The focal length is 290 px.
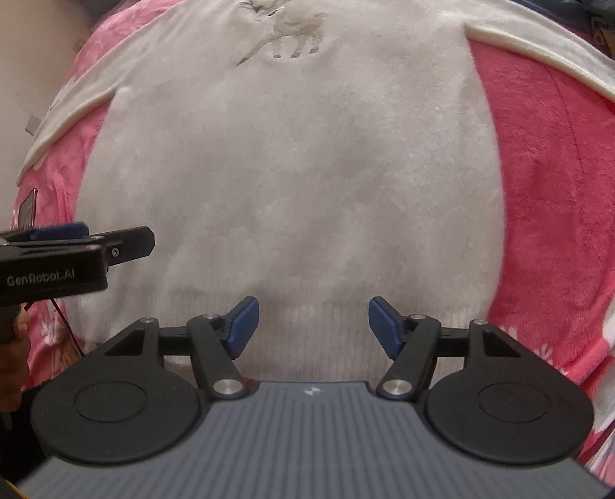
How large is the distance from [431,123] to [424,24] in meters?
0.151

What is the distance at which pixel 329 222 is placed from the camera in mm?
194

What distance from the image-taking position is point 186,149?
240 millimetres

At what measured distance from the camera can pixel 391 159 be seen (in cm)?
19.6

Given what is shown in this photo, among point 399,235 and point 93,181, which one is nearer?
point 399,235

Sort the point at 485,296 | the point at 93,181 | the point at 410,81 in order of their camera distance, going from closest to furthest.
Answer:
the point at 485,296
the point at 410,81
the point at 93,181

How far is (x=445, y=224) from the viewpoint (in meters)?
0.177

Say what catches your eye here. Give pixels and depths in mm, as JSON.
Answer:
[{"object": "ribbed hem", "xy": [307, 329], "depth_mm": 181}, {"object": "deer motif", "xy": [286, 32], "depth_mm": 258}]

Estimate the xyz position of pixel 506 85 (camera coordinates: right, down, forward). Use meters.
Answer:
(0.193, -0.157, 0.203)

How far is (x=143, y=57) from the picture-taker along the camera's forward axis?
31.8 cm

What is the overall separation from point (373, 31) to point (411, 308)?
10.70 inches

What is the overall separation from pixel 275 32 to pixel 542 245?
34.2cm

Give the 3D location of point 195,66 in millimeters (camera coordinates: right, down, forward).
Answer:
(-140, -212, 275)

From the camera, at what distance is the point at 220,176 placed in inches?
8.77

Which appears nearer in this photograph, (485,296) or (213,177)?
(485,296)

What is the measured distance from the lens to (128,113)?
283 mm

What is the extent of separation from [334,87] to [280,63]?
2.74 inches

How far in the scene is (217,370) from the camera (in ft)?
0.203
